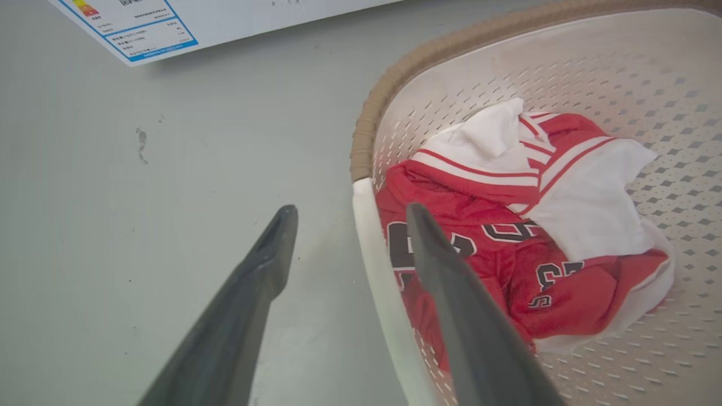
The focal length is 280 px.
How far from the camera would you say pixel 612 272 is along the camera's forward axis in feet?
0.722

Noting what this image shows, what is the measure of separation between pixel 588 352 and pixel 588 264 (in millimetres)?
70

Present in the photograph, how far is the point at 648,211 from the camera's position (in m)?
0.238

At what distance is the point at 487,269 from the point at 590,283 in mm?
78

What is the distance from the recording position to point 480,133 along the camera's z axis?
23.3 cm

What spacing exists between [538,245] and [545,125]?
4.17 inches

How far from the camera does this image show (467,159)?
0.802 feet

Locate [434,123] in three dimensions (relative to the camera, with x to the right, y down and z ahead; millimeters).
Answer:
(61, -58, 228)

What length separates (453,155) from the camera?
24.5 centimetres

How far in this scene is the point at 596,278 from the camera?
0.215 m

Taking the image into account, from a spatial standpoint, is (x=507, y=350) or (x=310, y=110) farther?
(x=310, y=110)

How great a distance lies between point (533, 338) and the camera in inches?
8.71

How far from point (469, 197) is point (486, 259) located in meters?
0.060

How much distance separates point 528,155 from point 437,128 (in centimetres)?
8.1

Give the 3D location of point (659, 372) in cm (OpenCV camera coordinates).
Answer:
(19.9, 12.0, 16.8)

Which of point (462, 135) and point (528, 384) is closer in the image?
point (528, 384)

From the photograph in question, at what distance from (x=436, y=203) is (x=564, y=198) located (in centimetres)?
10.4

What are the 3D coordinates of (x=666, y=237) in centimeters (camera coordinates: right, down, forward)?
(26.9, 3.9, 22.9)

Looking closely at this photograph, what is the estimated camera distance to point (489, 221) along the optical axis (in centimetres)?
25.0

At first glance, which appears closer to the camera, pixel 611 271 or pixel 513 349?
pixel 513 349

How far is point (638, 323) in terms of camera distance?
0.697 ft
